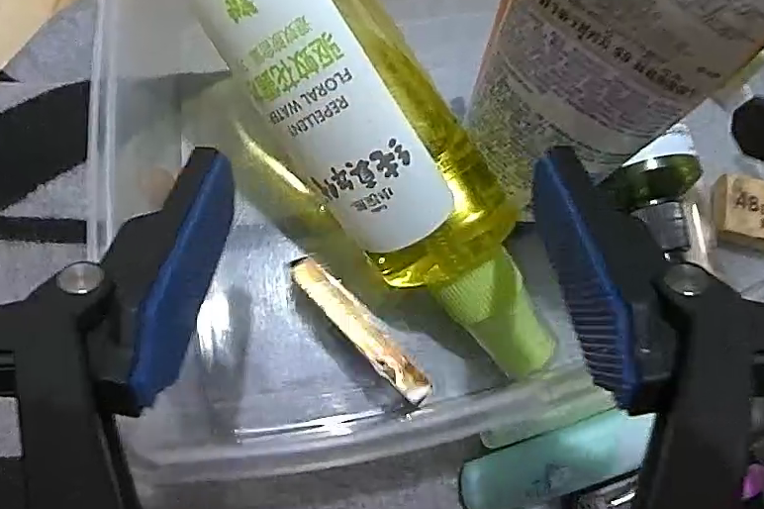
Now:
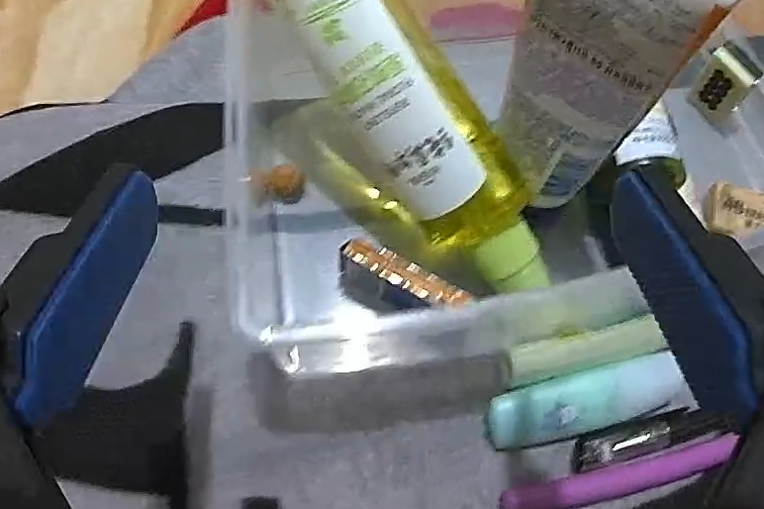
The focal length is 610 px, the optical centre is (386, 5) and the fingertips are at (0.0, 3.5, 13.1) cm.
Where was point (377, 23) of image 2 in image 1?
out of view
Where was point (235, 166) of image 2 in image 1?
[103, 175]
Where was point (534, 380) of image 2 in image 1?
[518, 438]
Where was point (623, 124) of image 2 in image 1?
[651, 132]
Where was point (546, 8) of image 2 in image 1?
out of view
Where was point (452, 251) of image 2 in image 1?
[414, 287]
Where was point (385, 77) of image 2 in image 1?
[313, 68]
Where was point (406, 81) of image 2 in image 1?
[342, 73]
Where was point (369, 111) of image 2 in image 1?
[293, 113]
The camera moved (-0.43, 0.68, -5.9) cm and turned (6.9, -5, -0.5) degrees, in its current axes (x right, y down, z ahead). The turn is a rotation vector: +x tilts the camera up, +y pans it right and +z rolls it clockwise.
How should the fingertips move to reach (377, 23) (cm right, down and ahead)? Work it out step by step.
Same point in image 1: out of view, so can't triangulate
Estimated depth ≈ 19.4 cm
Right of the camera = (x − centre x) × depth ÷ focal length = (377 − 386) × 19.4 ÷ 610 = -0.3 cm
Down from the camera = (y − centre y) × depth ÷ focal length = (23 − 5) × 19.4 ÷ 610 = 0.6 cm
Offset = (right, down, depth) − fingertips = (-0.3, 0.6, 19.4) − (0.0, 3.5, 13.1) = (-0.3, -2.9, 6.3) cm
Would closing now pinch that exact spot? no
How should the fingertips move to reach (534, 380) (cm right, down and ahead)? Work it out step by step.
Same point in image 1: (518, 438)
Lens distortion: too large to triangulate
Estimated depth ≈ 17.2 cm
Right of the camera ≈ 5.0 cm
Down from the camera ≈ 12.6 cm
Offset = (right, down, depth) − fingertips = (5.0, 12.6, 17.2) − (0.0, 3.5, 13.1) = (5.0, 9.1, 4.1) cm
Would closing now pinch that exact spot? no
